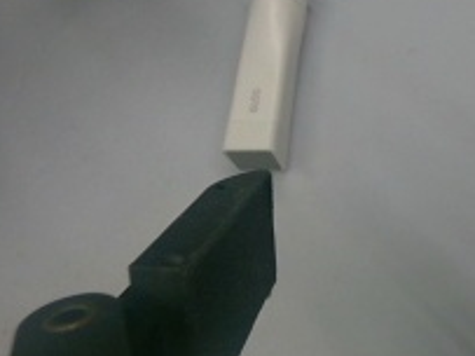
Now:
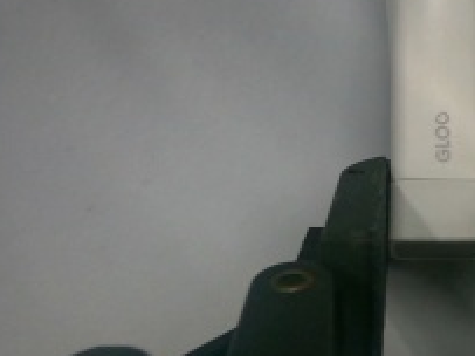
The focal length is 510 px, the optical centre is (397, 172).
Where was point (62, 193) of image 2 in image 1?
[74, 158]
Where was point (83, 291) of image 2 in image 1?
[86, 207]
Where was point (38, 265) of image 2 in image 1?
[61, 196]
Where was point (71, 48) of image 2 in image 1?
[78, 80]
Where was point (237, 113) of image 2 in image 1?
[174, 110]
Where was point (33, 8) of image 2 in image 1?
[56, 59]
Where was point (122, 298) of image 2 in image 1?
[108, 209]
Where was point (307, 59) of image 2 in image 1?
[215, 78]
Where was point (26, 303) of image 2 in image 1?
[55, 216]
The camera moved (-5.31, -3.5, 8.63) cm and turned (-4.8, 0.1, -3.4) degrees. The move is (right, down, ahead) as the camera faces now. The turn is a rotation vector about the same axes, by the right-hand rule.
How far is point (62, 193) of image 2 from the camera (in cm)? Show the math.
In image 1: (74, 158)
Lens distortion: small
Corrected for the turn = (74, 158) rotated by (4.8, -0.1, 3.4) degrees = (73, 96)
Disparity in y = 96 - 193 = -97 px
Pixels from centre = 96 - 172 = -76 px
Depth = (focal length * move down - pixels from centre * move ahead) / disparity = (510 * (-3.5) - (-76) * 8.63) / (-97) = (-1785 - (-655.88)) / (-97) = -1129.12 / (-97) = 11.6 cm
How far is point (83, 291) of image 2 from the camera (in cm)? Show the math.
In image 1: (86, 207)
Lens distortion: small
Corrected for the turn = (86, 207) rotated by (4.8, -0.1, 3.4) degrees = (85, 146)
Disparity in y = 146 - 291 = -145 px
Pixels from centre = 146 - 172 = -26 px
Depth = (focal length * move down - pixels from centre * move ahead) / disparity = (510 * (-3.5) - (-26) * 8.63) / (-145) = (-1785 - (-224.38)) / (-145) = -1560.62 / (-145) = 10.8 cm
